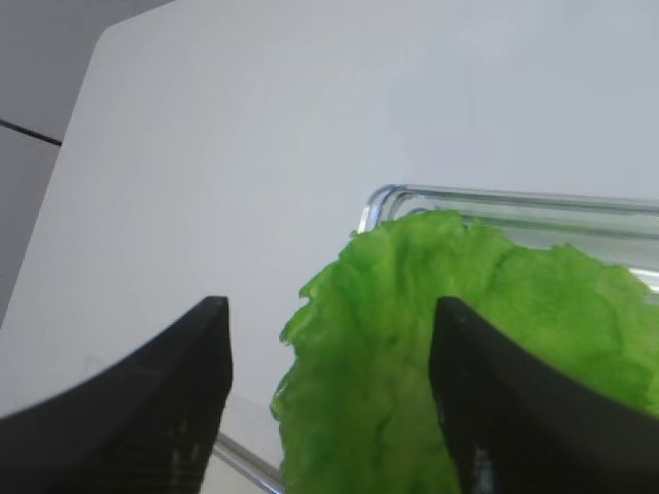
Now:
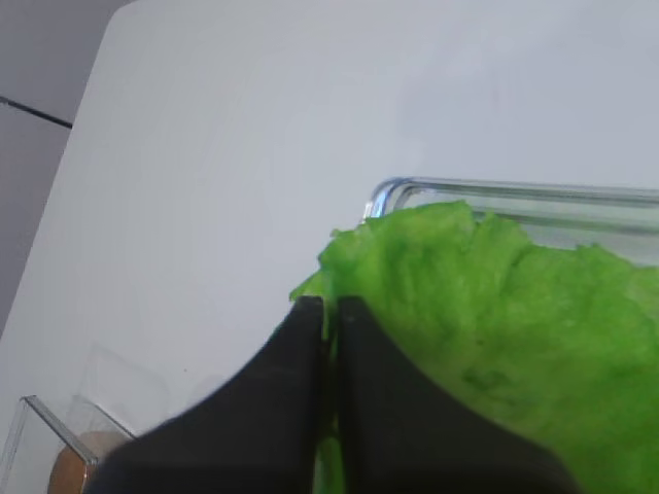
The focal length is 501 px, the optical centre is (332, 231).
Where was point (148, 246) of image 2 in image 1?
[145, 257]
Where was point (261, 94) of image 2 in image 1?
[253, 109]
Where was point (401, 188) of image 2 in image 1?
[395, 195]
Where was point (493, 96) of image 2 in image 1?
[474, 110]
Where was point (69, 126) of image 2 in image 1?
[58, 143]
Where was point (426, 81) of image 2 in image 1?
[412, 97]
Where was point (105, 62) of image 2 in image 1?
[95, 78]
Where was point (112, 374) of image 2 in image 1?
hidden
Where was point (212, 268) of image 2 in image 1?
[210, 276]
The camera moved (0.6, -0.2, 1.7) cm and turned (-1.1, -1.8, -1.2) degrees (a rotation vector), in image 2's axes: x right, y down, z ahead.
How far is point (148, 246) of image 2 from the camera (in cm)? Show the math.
Match in image 1: (145, 257)
Lens distortion: small
With the camera's turn undone = (145, 257) rotated by (1.1, 1.8, 1.2) degrees = (162, 243)
Parallax in x = 162 - 148 = 14 px
Pixels from centre = 162 - 332 = -170 px
Depth = (focal length * move right - pixels from centre * move ahead) / parallax = (501 * 0.6 - (-170) * 1.7) / 14 = (300.6 - (-289)) / 14 = 589.6 / 14 = 42.1 cm
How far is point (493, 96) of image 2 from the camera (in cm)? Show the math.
Match in image 1: (474, 110)
Lens distortion: small
With the camera's turn undone = (474, 110) rotated by (1.1, 1.8, 1.2) degrees = (495, 102)
Parallax in y = 102 - 96 = 6 px, too small to triangulate
Estimated depth: about 23.0 cm
